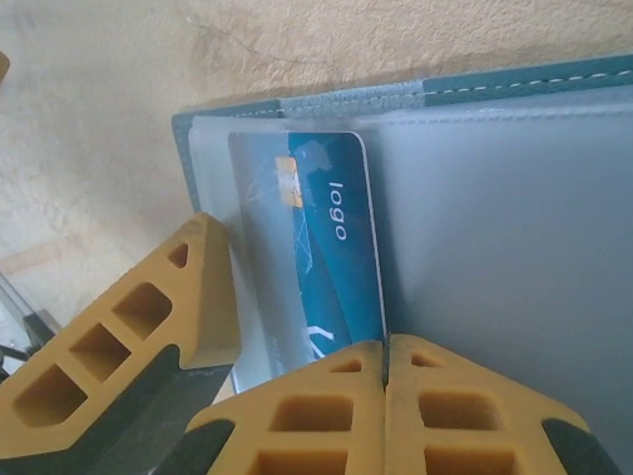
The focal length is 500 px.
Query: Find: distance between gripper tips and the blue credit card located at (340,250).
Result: 0.9 in
